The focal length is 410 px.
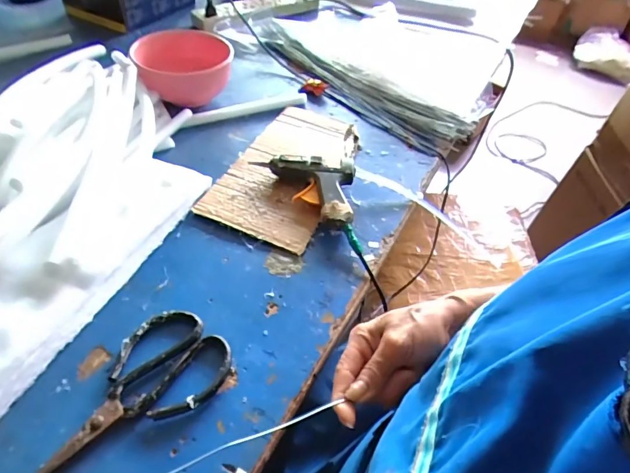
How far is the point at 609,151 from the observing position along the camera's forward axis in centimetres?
101.4

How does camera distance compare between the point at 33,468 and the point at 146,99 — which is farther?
the point at 146,99

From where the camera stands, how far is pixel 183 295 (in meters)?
0.426

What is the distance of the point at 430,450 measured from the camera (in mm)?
207

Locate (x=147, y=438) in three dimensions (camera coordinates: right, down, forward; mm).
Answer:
(-136, 163, 332)

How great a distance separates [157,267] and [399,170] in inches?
13.76

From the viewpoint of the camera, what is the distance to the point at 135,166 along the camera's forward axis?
1.605 feet

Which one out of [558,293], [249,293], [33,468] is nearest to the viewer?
[558,293]

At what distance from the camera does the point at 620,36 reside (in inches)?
76.62

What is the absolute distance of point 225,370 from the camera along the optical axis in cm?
36.3

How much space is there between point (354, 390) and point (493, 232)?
59.7 centimetres

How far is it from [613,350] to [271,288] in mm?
319

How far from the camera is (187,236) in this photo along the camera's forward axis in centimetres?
47.7

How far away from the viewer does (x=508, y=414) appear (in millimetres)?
177

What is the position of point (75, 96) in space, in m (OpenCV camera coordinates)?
(-0.320, -0.186, 0.546)

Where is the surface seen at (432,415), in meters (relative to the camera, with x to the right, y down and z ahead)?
(0.064, 0.097, 0.224)

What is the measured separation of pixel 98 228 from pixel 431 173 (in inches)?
17.10

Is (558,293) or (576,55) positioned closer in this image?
(558,293)

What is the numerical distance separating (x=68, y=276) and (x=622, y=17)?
251.9cm

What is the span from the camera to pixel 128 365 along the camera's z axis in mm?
368

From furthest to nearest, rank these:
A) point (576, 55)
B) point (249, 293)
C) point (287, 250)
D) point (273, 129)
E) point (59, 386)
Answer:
point (576, 55) > point (273, 129) > point (287, 250) > point (249, 293) > point (59, 386)

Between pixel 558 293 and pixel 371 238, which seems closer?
pixel 558 293

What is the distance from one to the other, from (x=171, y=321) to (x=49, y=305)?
0.345 ft
